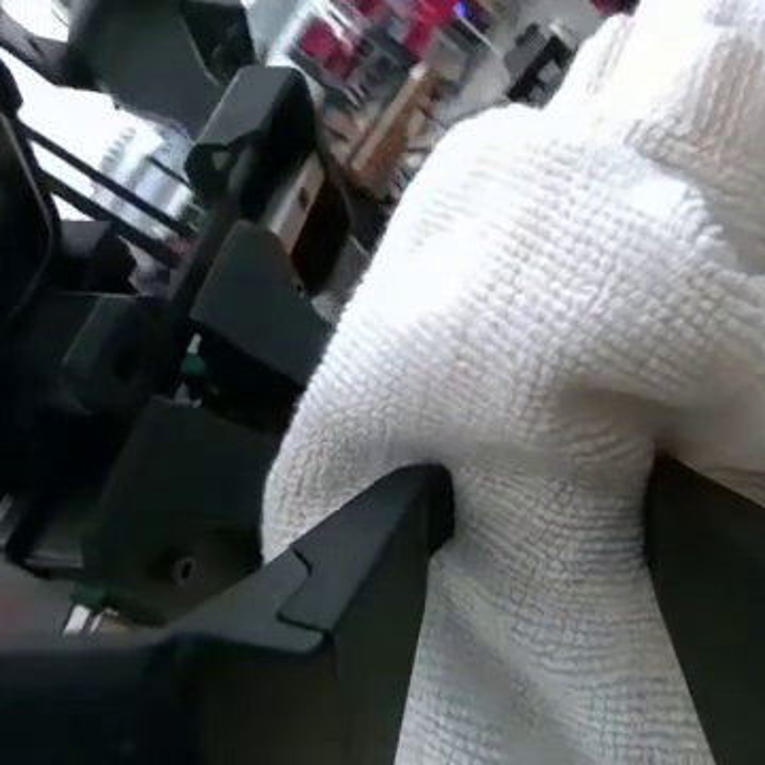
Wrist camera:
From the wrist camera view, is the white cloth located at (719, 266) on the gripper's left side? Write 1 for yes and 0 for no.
0

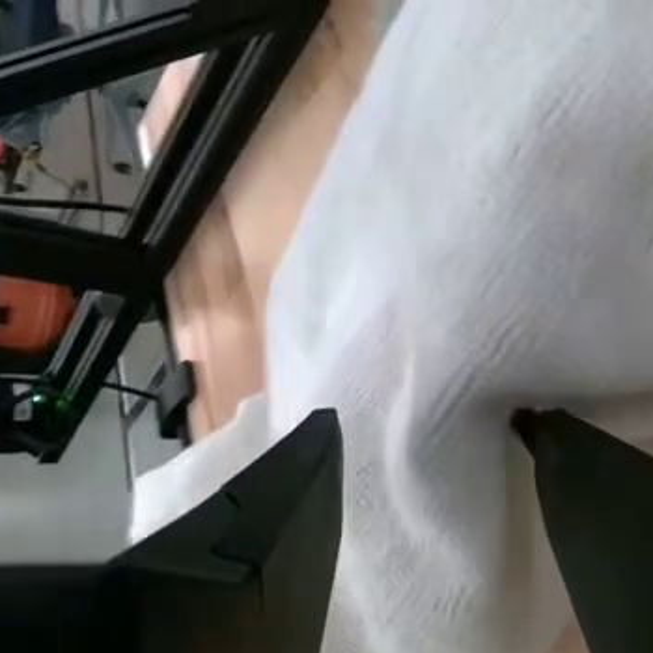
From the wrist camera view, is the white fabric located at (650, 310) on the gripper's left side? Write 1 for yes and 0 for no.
0

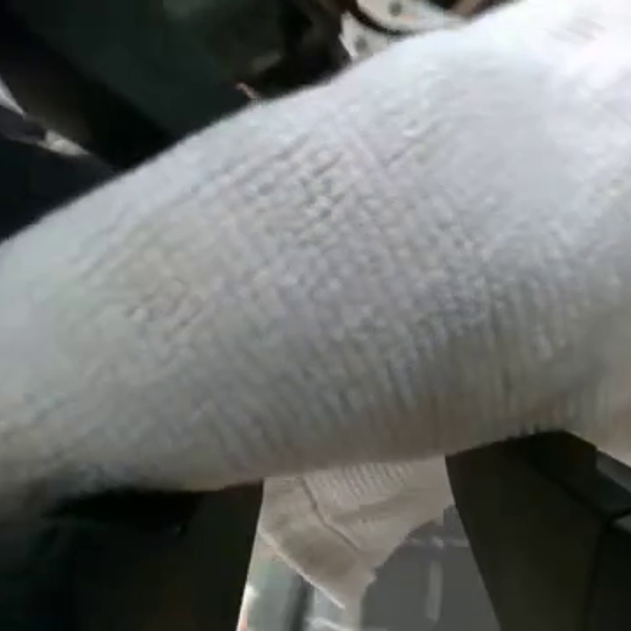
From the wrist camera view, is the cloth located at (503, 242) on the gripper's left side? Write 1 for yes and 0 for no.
0

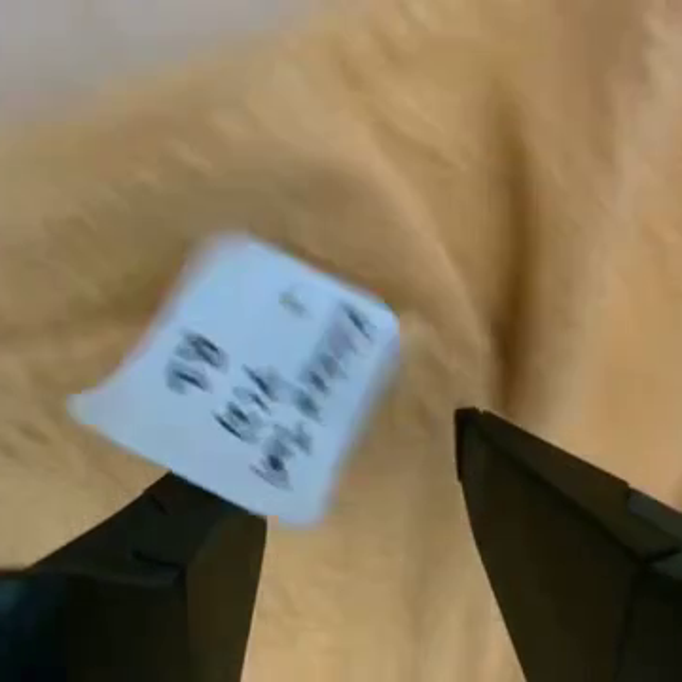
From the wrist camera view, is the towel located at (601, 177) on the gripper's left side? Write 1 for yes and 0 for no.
0

